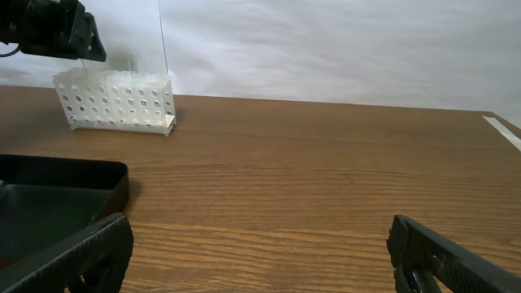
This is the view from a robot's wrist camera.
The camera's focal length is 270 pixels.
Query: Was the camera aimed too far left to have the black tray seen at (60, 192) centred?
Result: No
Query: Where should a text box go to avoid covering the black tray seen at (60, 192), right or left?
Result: Right
